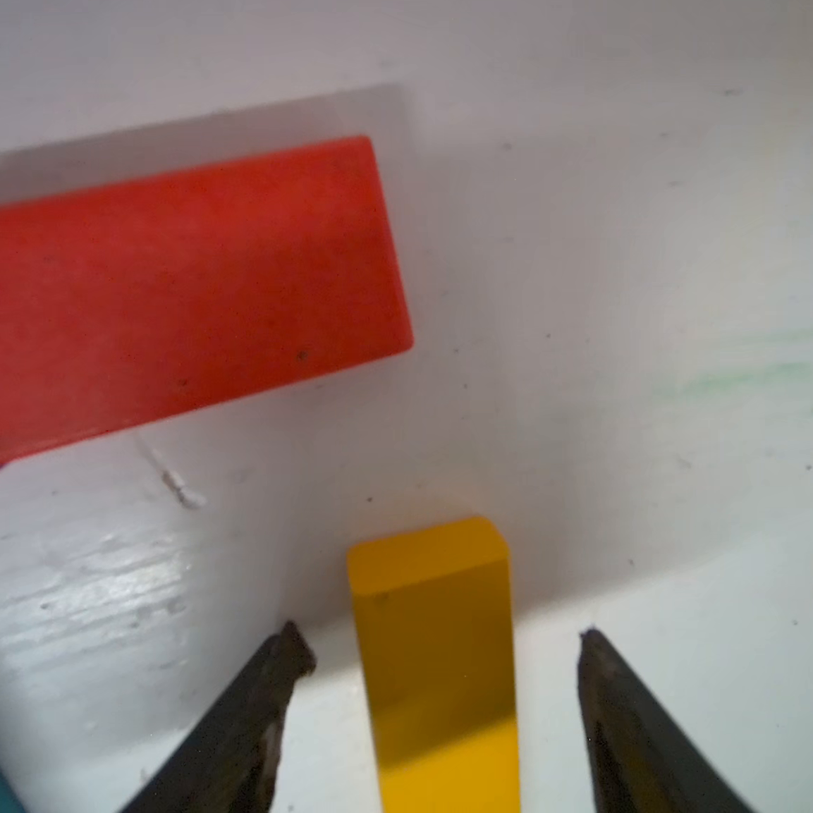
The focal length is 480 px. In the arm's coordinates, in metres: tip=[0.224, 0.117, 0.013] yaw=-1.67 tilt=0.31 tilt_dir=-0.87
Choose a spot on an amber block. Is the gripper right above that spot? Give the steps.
Amber block: at (434, 663)
Where the gripper would land: (426, 657)
Error right in the picture ≈ -0.001 m
Error up in the picture ≈ 0.009 m
Picture right, in the arm's axes = (cos(yaw), sin(yaw)) = (cos(-1.67), sin(-1.67)) = (-0.099, -0.995)
Picture up, in the arm's axes = (-sin(yaw), cos(yaw)) = (0.995, -0.099)
Move = error right × picture right + error up × picture up = -0.001 × (-0.099, -0.995) + 0.009 × (0.995, -0.099) = (0.009, 0.000) m
Target = tip + move = (0.224, 0.117) + (0.009, 0.000) = (0.233, 0.117) m
Distance to move = √(0.009² + 0.000²) = 0.009 m
Lined up (within 0.02 m)? 0.009 < 0.02, so yes
